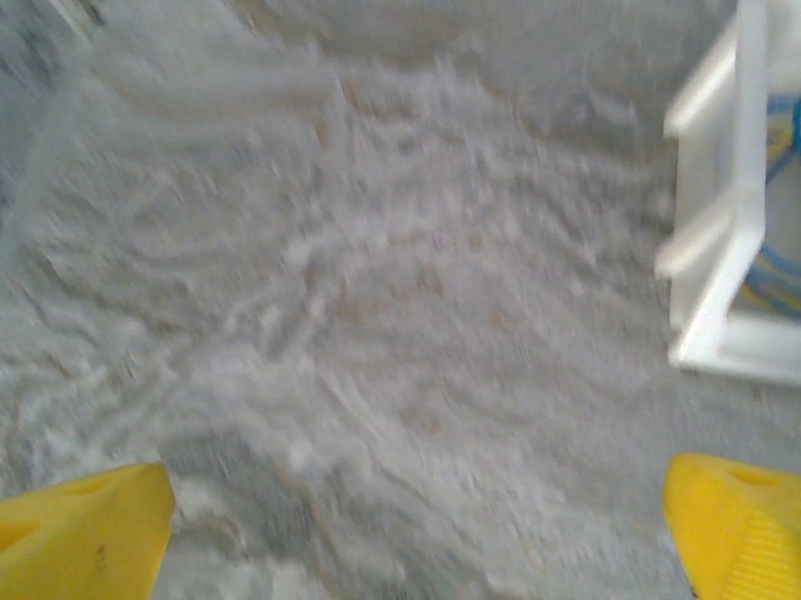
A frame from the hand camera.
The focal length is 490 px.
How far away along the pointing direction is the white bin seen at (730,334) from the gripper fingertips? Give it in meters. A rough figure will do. roughly 0.12 meters
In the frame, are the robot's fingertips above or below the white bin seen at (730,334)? below
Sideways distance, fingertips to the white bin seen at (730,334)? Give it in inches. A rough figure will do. right by 5 inches
